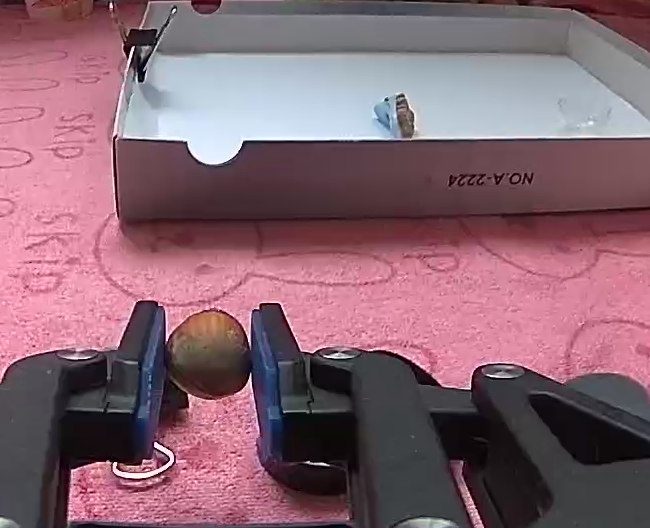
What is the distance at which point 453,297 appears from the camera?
10.19 inches

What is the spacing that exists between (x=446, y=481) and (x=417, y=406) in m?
0.02

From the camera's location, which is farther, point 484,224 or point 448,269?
point 484,224

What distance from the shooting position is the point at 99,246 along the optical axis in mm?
270

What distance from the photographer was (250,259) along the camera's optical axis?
10.63 inches

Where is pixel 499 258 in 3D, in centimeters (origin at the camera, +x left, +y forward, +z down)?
(-6.7, 28.0, -0.1)

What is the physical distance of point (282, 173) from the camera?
0.28 meters

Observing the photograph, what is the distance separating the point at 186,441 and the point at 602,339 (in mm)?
141

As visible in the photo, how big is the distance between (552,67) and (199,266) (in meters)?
0.32

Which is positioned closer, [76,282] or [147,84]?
[76,282]

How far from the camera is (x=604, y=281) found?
0.896 ft

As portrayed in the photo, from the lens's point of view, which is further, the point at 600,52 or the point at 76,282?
the point at 600,52

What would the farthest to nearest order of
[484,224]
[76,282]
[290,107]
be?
[290,107] → [484,224] → [76,282]

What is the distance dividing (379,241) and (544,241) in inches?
2.70

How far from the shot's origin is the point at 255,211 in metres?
0.29

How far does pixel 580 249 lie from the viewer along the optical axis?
29.1 cm

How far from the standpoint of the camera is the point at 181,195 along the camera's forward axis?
280 millimetres

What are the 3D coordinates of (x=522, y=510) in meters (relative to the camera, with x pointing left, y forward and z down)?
(-0.023, 0.080, 0.028)

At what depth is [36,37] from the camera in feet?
1.63

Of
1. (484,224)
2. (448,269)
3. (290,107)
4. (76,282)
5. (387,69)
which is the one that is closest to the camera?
(76,282)

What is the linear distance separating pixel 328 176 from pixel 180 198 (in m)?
0.06

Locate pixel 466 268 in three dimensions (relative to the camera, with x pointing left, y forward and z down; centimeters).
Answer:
(-5.2, 27.3, 0.2)

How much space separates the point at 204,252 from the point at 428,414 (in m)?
0.19
